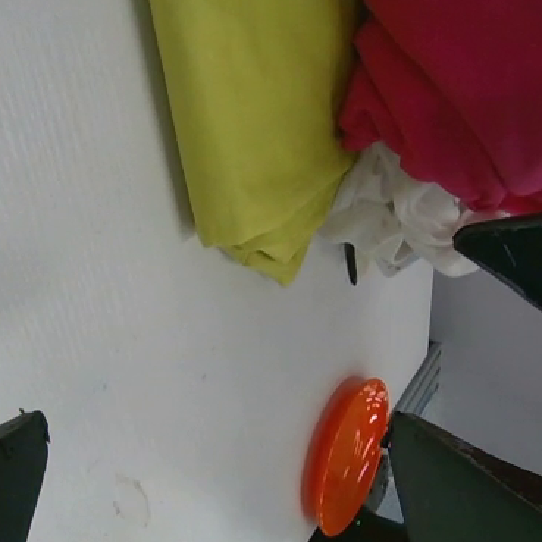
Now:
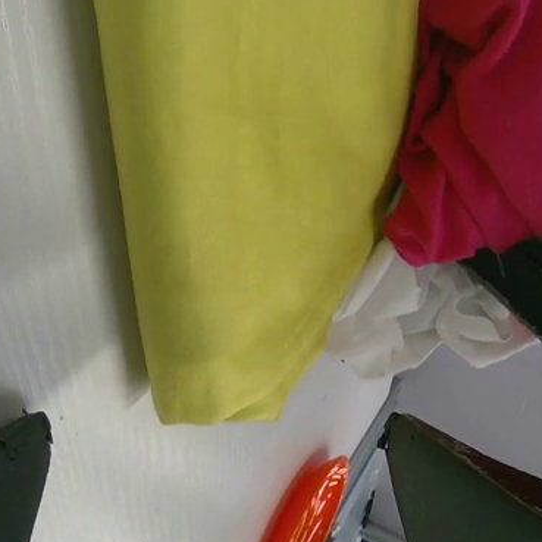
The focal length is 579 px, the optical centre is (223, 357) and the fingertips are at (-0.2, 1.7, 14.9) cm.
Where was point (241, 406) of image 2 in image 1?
[257, 231]
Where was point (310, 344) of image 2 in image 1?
[309, 207]
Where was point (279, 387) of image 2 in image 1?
[286, 228]
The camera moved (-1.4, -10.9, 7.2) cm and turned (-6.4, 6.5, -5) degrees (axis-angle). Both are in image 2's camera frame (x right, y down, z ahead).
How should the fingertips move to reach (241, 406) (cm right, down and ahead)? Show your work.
In image 1: (257, 231)
Lens distortion: small
Corrected for the turn = (257, 231) rotated by (6.4, -6.5, 5) degrees = (205, 162)
Parallax in y = 162 - 406 = -244 px
Pixels from centre = 162 - 357 = -195 px
Depth = (focal length * move down - pixels from centre * move ahead) / parallax = (579 * (-10.9) - (-195) * 7.2) / (-244) = (-6311.1 - (-1404)) / (-244) = -4907.1 / (-244) = 20.1 cm
Right of the camera = (x - centre x) * depth / focal length = (241 - 223) * 20.1 / 579 = 0.6 cm
Down from the camera = (y - centre y) * depth / focal length = (406 - 357) * 20.1 / 579 = 1.7 cm
Offset = (right, down, depth) - fingertips = (0.6, 1.7, 20.1) - (-0.2, 1.7, 14.9) = (0.8, 0.0, 5.2) cm
Between the fingers? no
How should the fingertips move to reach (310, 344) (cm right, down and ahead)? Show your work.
In image 1: (309, 207)
Lens distortion: small
Corrected for the turn = (309, 207) rotated by (6.4, -6.5, 5) degrees = (260, 143)
Parallax in y = 143 - 344 = -201 px
Pixels from centre = 143 - 357 = -214 px
Depth = (focal length * move down - pixels from centre * move ahead) / parallax = (579 * (-10.9) - (-214) * 7.2) / (-201) = (-6311.1 - (-1540.8)) / (-201) = -4770.3 / (-201) = 23.7 cm
Right of the camera = (x - centre x) * depth / focal length = (310 - 223) * 23.7 / 579 = 3.6 cm
Down from the camera = (y - centre y) * depth / focal length = (344 - 357) * 23.7 / 579 = -0.5 cm
Offset = (right, down, depth) - fingertips = (3.6, -0.5, 23.7) - (-0.2, 1.7, 14.9) = (3.8, -2.2, 8.8) cm
Between the fingers? no
